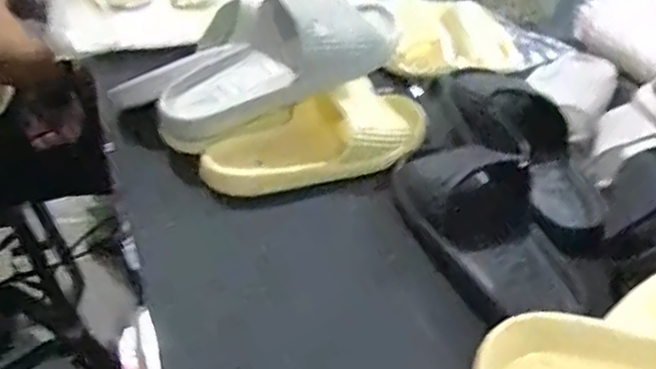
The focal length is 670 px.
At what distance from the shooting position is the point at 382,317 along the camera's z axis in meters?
0.66

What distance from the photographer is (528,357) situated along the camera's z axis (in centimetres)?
40.7

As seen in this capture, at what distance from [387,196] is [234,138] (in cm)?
17.0

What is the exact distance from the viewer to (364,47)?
679mm

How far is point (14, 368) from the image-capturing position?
82.4cm

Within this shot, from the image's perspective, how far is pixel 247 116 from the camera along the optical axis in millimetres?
677

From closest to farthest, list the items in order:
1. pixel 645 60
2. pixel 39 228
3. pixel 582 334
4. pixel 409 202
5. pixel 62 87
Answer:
pixel 582 334 → pixel 409 202 → pixel 62 87 → pixel 645 60 → pixel 39 228

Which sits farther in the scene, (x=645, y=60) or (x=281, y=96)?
(x=645, y=60)

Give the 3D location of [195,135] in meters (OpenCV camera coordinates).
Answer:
(-0.128, -0.047, 0.667)

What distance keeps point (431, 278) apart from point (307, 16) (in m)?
0.29

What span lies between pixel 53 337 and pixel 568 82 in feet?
2.31

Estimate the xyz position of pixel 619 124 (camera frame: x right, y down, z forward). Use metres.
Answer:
(0.315, -0.064, 0.710)

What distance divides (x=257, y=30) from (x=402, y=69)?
0.612 ft

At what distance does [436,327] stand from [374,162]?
0.18 m

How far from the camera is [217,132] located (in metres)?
0.67

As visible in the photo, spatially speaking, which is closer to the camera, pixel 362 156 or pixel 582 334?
pixel 582 334

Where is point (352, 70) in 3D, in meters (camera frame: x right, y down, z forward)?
(0.026, -0.113, 0.683)

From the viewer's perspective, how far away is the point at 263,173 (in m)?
0.65

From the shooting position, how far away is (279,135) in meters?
0.70

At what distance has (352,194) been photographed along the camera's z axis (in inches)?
25.60

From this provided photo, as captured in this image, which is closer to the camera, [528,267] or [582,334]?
[582,334]

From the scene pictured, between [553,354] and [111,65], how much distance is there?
2.100 ft

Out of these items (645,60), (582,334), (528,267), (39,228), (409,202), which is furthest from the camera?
(39,228)
